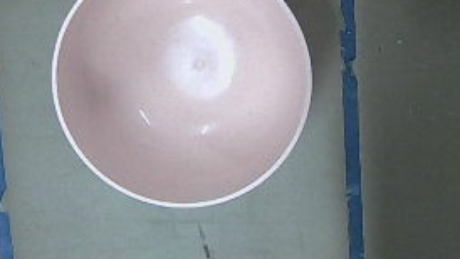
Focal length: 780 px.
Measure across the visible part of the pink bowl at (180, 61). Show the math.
Actual size ≈ 14.8 cm
Opposite edges: (52, 79), (311, 79)
Size in pixels = 311 - 52 = 259 px
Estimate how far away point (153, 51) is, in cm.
50.1
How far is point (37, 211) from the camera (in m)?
0.525
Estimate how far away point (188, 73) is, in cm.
50.4
